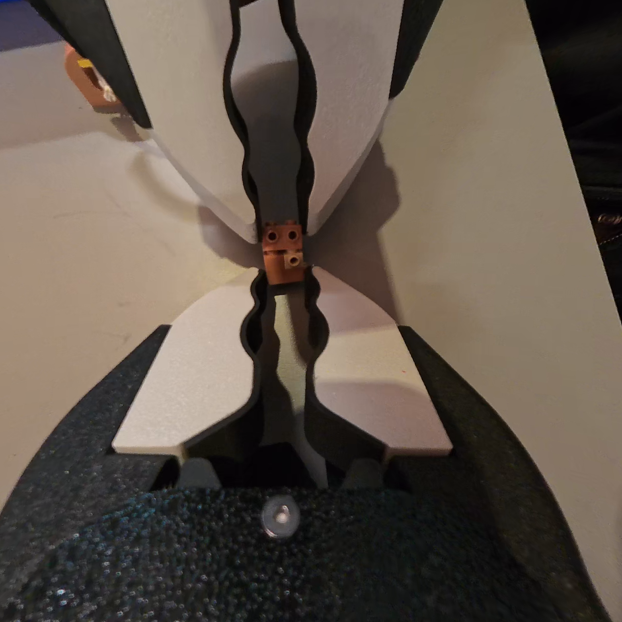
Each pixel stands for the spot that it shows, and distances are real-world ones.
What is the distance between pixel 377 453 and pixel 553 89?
22.3cm

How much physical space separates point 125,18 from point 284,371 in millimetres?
124

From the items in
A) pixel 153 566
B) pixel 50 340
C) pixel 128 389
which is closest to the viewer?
pixel 153 566

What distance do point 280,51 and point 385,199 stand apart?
0.102m

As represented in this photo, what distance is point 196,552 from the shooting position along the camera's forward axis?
0.045 metres

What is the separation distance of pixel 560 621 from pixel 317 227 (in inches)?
4.46

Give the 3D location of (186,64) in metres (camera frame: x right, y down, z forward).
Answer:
(-0.030, -0.060, 0.073)

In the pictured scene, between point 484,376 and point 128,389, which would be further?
point 484,376

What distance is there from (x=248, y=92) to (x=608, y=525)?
25.4 centimetres

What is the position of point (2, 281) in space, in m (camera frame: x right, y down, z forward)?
(-0.145, -0.014, 0.138)

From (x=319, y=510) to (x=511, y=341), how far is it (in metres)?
0.136

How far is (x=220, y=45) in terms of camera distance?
7.2 cm

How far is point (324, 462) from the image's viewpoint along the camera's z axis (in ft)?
0.455

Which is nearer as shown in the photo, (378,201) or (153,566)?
(153,566)

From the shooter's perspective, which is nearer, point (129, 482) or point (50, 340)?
point (129, 482)

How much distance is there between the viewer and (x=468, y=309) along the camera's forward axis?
0.154 metres

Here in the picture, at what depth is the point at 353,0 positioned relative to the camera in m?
0.072

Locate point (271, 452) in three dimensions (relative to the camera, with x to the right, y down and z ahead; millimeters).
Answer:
(-17, 59, 137)

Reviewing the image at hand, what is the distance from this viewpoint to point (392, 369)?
0.082m

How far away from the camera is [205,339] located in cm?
8.7

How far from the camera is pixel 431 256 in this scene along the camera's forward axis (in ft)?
0.514

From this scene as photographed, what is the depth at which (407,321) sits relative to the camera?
0.495 ft

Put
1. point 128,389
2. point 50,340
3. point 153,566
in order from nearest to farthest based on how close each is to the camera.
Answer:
1. point 153,566
2. point 128,389
3. point 50,340
